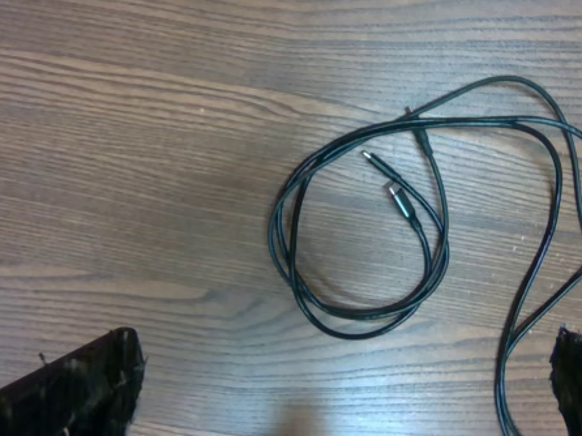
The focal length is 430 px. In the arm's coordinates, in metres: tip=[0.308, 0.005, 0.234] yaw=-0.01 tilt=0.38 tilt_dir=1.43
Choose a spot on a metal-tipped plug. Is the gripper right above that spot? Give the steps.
Metal-tipped plug: pixel (398, 195)
Going straight down, the gripper lands at: (334, 221)
Gap right in the image ~ 0.050 m
Gap up in the image ~ 0.021 m
Image right, in the arm's axes = (cos(yaw), sin(yaw)) = (cos(-0.01), sin(-0.01)) = (1.000, -0.010)
Image up, in the arm's axes = (-sin(yaw), cos(yaw)) = (0.010, 1.000)
Move = gap right * image right + gap up * image up = 0.050 * (1.000, -0.010) + 0.021 * (0.010, 1.000) = (0.050, 0.021) m
Goal = tip + move = (0.308, 0.005) + (0.050, 0.021) = (0.358, 0.026) m
Distance to move = sqrt(0.050**2 + 0.021**2) = 0.054 m
Lined up (within 0.02 m)? 0.054 >= 0.02, so no
